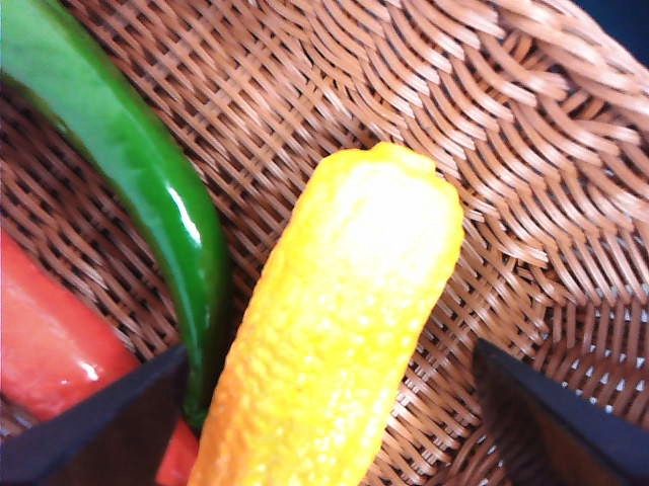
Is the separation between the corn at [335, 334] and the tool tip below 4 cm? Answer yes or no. Yes
